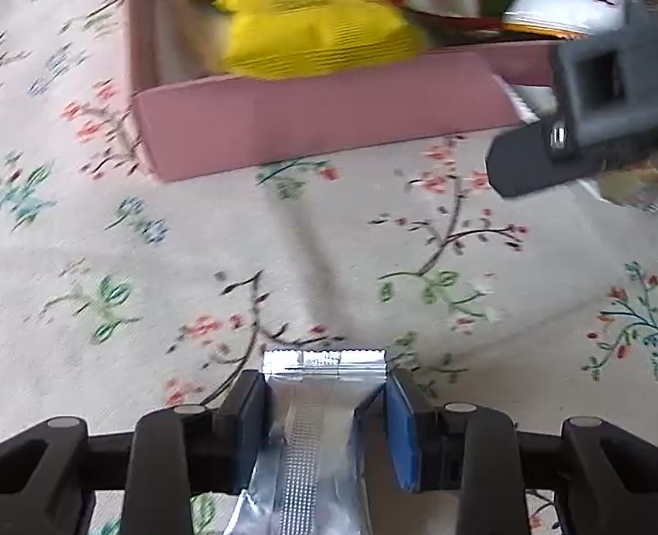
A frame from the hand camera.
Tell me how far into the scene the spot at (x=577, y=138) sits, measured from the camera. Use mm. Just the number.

81

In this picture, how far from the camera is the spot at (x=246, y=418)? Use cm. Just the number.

11.2

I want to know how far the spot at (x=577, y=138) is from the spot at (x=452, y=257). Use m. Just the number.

0.116

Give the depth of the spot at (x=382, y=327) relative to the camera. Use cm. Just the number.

18.0

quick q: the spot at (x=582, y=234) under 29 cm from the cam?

yes

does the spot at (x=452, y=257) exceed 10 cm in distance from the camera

yes

